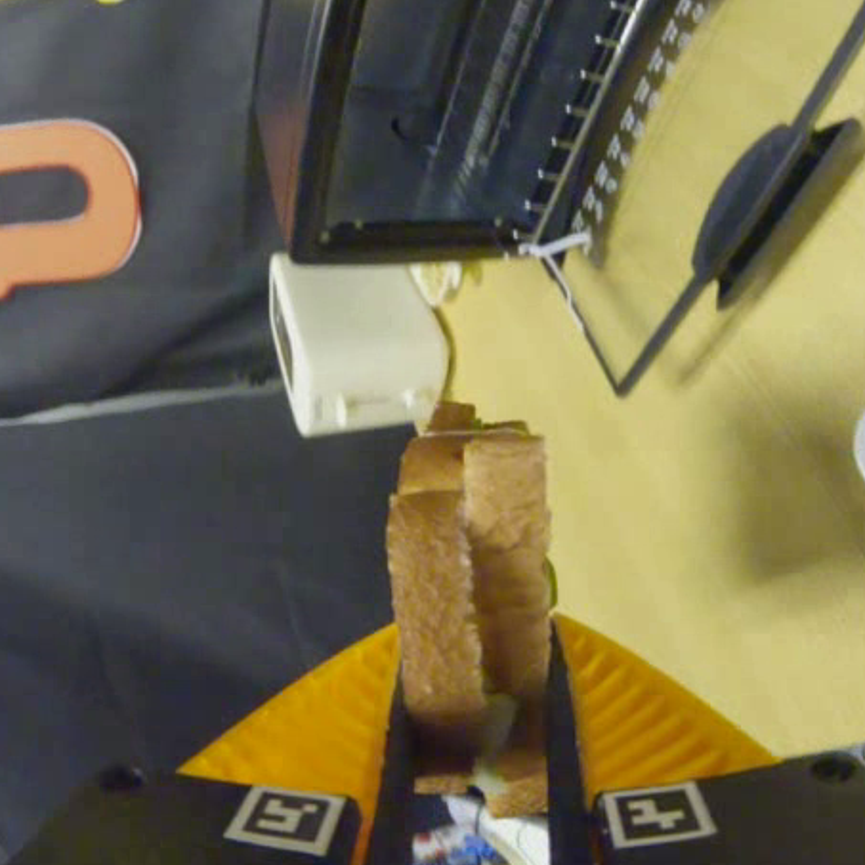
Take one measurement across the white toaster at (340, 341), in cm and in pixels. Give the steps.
Physical size ≈ 15.6 cm
Edges: (278, 346), (445, 335)
Size in pixels = √((445 − 278)² + (346 − 335)²) = 167 px
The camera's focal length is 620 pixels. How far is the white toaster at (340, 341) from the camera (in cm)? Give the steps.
Distance = focal length × physical size / size in pixels = 620 × 15.6 / 167 = 57.9 cm
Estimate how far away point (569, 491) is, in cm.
43.6
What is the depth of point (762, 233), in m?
0.232
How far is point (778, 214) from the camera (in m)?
0.224
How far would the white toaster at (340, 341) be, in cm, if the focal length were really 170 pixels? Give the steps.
Distance = focal length × physical size / size in pixels = 170 × 15.6 / 167 = 15.9 cm
